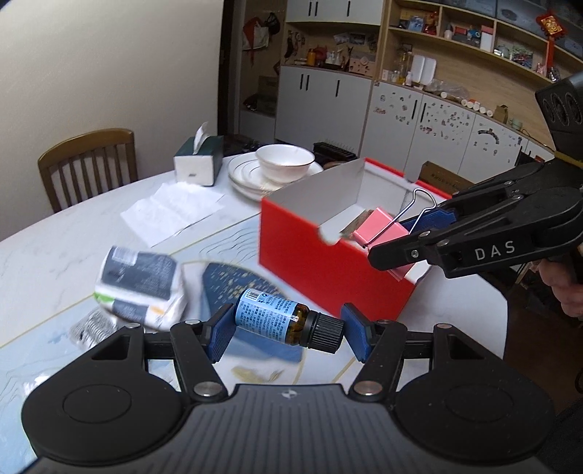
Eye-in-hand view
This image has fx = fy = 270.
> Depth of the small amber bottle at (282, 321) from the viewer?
I'd estimate 5.3 inches.
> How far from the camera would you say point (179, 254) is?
I'd estimate 15.6 inches.
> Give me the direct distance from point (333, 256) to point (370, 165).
Approximately 11.5 inches.
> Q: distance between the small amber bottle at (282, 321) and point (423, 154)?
Roughly 78.8 inches in a straight line.
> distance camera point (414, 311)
About 13.8 inches from the camera.
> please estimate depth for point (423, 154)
It's roughly 68.5 inches from the lens.
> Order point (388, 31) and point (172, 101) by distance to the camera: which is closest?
Point (172, 101) is closest.
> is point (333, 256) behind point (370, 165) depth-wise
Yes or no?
No
